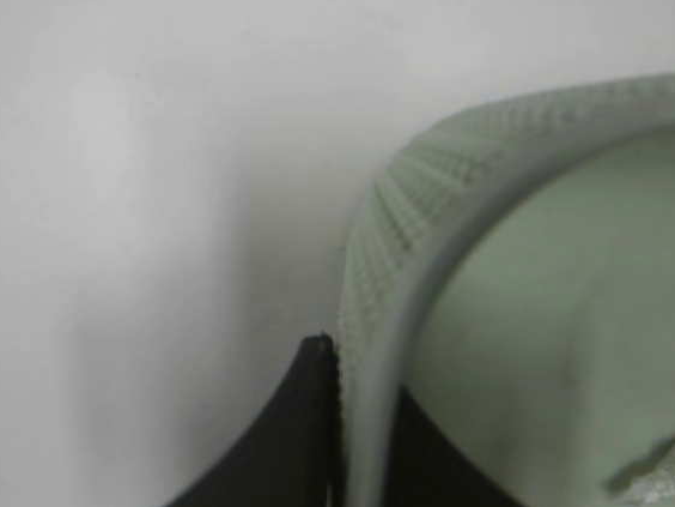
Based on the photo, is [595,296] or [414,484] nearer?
[414,484]

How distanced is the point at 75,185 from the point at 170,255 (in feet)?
0.113

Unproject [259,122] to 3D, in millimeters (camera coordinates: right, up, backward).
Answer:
(-24, 41, -181)

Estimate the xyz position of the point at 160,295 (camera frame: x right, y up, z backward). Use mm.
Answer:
(-56, -13, -185)

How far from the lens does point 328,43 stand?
18.1 centimetres

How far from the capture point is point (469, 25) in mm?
187

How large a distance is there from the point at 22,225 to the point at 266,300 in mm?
76

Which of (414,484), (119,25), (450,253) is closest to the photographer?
(414,484)

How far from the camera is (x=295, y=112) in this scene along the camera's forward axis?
0.599 feet

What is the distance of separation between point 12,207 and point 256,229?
72mm

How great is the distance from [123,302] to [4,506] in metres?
0.074

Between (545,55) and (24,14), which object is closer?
(24,14)

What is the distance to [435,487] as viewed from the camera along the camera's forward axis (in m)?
0.071

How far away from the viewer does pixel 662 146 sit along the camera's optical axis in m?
0.151

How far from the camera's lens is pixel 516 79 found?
192mm

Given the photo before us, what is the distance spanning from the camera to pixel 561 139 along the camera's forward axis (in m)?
0.150

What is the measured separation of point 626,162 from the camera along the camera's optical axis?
0.494 feet

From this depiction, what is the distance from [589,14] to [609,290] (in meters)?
0.094

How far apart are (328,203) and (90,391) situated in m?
0.095

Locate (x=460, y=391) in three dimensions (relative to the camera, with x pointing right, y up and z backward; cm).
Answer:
(3.3, -3.7, -16.2)

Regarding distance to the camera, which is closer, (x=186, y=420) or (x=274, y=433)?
(x=274, y=433)

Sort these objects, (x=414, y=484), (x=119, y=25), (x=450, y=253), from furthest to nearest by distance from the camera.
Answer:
(x=119, y=25) > (x=450, y=253) > (x=414, y=484)

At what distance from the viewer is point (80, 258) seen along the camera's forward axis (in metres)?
0.179
